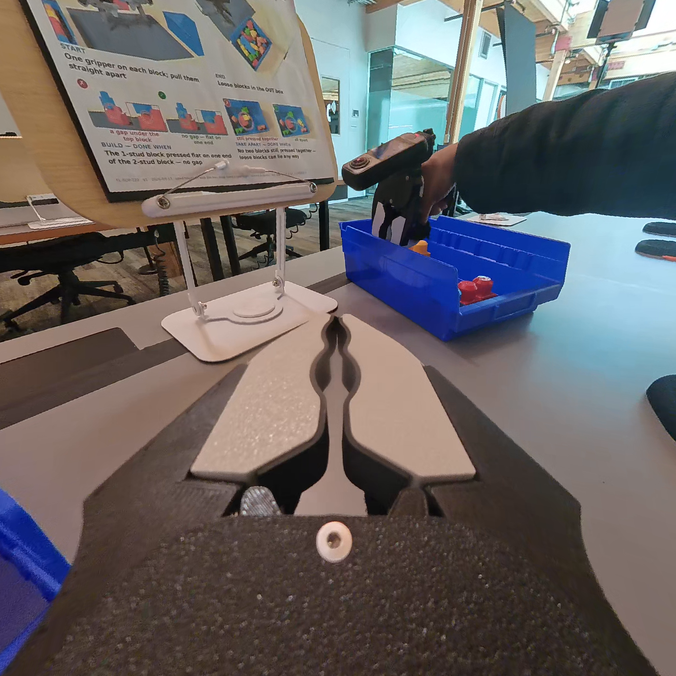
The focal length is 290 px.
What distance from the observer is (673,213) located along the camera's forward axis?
0.289m

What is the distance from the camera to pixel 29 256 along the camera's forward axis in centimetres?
123.2

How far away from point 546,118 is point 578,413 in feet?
1.013

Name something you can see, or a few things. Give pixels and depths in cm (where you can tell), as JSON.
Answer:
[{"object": "orange block", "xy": [420, 248]}, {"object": "table", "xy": [558, 367], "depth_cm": 33.3}, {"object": "red block", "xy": [476, 290], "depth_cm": 39.0}, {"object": "white stand", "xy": [246, 322], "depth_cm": 41.3}, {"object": "bin", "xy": [406, 291], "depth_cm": 40.9}]

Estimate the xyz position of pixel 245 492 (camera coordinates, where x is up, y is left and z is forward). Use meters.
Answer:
(-0.032, 0.019, 0.061)

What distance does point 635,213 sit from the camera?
1.012 feet

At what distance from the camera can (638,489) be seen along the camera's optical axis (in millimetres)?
212

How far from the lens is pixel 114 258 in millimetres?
2996

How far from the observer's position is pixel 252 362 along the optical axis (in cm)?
9.5

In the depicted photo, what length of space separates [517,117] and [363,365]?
0.407m

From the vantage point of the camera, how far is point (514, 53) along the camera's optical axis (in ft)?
2.942

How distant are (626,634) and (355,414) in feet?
0.185

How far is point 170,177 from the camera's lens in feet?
0.984

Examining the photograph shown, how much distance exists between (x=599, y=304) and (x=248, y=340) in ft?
1.794

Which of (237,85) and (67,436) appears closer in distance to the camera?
(67,436)

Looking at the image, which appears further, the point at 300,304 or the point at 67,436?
the point at 300,304

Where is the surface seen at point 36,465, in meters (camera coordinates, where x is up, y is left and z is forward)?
(-0.101, 0.238, 0.233)

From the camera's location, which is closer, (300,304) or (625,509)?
(625,509)
